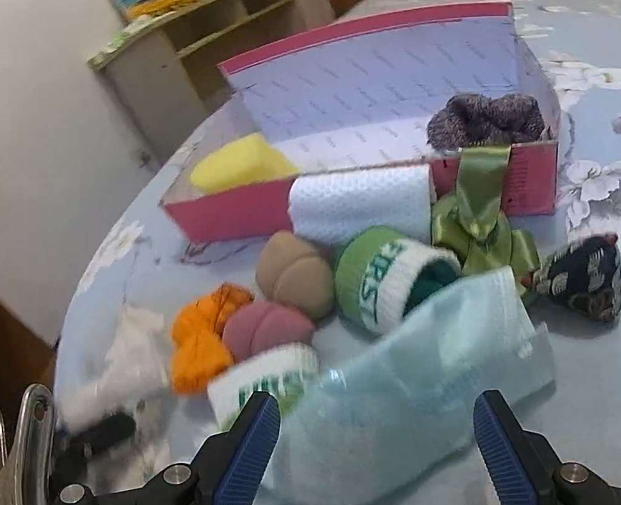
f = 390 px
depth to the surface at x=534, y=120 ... 19.0 centimeters
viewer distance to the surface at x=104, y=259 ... 38.6 centimeters
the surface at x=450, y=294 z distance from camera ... 14.0 centimeters
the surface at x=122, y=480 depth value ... 17.8 centimeters
